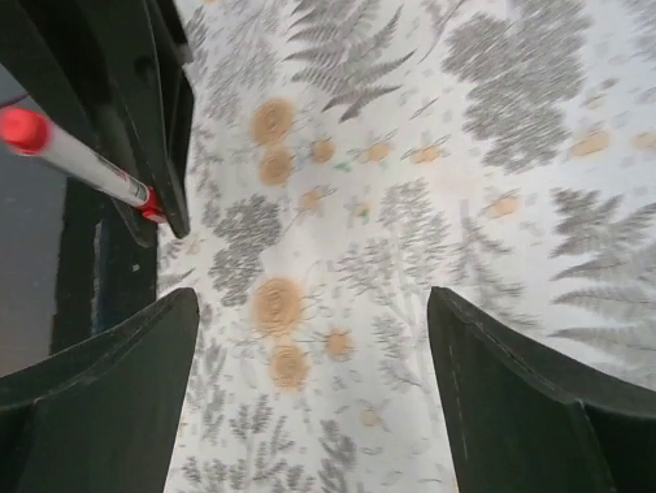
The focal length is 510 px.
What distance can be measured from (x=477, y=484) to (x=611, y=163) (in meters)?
0.24

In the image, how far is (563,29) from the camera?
0.32m

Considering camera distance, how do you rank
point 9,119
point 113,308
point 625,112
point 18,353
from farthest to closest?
point 18,353
point 113,308
point 625,112
point 9,119

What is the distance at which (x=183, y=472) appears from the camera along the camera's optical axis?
35.3cm

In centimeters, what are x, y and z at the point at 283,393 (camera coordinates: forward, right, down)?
(33.6, -2.9, 9.6)

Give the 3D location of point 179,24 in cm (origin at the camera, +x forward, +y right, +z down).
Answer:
(23.8, -7.1, -10.6)

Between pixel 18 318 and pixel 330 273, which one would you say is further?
pixel 18 318

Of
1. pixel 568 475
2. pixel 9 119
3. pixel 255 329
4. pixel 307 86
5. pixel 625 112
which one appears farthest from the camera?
pixel 307 86

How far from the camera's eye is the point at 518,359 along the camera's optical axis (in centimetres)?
9.4

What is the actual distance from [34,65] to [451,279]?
0.775 ft

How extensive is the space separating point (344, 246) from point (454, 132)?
103 mm

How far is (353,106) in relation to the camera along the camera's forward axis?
0.37m

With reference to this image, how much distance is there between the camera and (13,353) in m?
0.47

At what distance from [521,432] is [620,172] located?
0.806 feet

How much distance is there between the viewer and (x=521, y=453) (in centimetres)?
8.4

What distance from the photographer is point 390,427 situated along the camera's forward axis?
0.30 m

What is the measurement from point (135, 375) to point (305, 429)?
241mm

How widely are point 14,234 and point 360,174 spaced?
382mm

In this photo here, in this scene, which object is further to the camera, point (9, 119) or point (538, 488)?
point (9, 119)

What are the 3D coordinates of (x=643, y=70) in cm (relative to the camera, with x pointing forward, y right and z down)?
(28.9, 18.0, -10.0)

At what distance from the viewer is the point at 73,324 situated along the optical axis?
17.32 inches

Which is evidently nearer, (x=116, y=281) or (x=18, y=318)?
(x=116, y=281)

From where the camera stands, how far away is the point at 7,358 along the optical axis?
468mm
